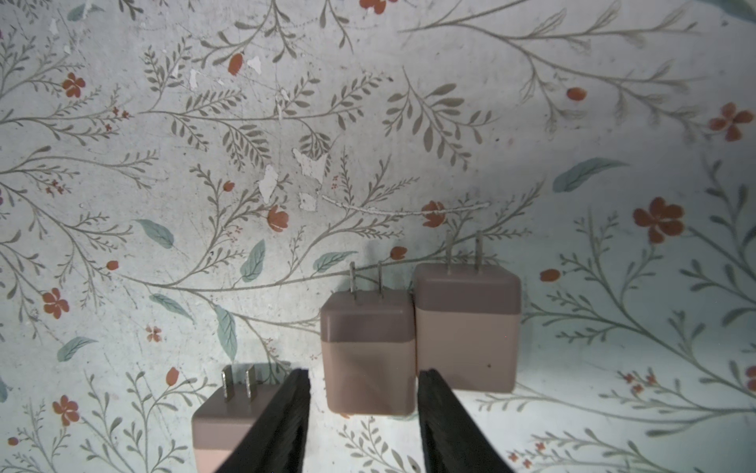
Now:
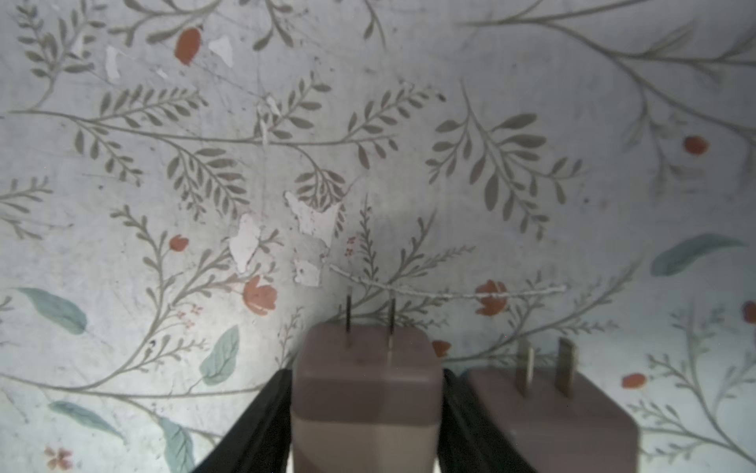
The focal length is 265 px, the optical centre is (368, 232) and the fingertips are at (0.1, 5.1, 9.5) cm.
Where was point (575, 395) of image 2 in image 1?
[482, 269]
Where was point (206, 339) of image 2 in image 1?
[244, 249]
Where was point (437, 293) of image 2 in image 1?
[395, 212]
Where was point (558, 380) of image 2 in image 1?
[475, 263]
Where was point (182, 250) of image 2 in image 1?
[231, 191]
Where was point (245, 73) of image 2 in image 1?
[268, 76]
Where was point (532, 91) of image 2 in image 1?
[452, 69]
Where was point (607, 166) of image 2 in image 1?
[510, 114]
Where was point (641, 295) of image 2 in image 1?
[547, 207]
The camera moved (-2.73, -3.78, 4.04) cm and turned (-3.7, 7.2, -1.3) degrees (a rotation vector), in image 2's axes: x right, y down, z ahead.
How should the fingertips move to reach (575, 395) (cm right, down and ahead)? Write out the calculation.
In image 1: (482, 269)
Lens distortion: small
With the camera's turn undone = (482, 269) rotated by (3.7, -7.2, 1.3) degrees = (443, 253)
Shift in y = 253 - 395 = -142 px
Pixels from centre = 253 - 232 = 21 px
Depth = (focal length * move down - pixels from centre * move ahead) / shift = (265 * (-3.78) - 21 * 4.04) / (-142) = (-1001.7 - 84.84) / (-142) = -1086.54 / (-142) = 7.7 cm
Right of the camera: about 6.1 cm
Down from the camera: about 4.5 cm
From the fingertips = (right, down, depth) - fingertips = (6.1, 4.5, 7.7) - (0.1, 5.1, 9.5) = (6.0, -0.6, -1.8) cm
Between the fingers? no
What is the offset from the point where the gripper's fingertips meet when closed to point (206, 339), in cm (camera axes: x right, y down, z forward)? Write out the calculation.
In image 1: (244, 249)
Lens distortion: small
With the camera's turn undone = (244, 249) rotated by (3.7, -7.2, 1.3) degrees = (201, 229)
Shift in y = 229 - 339 = -110 px
Pixels from centre = 229 - 232 = -3 px
Depth = (focal length * move down - pixels from centre * move ahead) / shift = (265 * (-3.78) - (-3) * 4.04) / (-110) = (-1001.7 - (-12.12)) / (-110) = -989.58 / (-110) = 9.0 cm
Right of the camera: about -5.5 cm
Down from the camera: about 3.4 cm
From the fingertips = (right, down, depth) - fingertips = (-5.5, 3.4, 9.0) - (0.1, 5.1, 9.5) = (-5.6, -1.7, -0.5) cm
Between the fingers? no
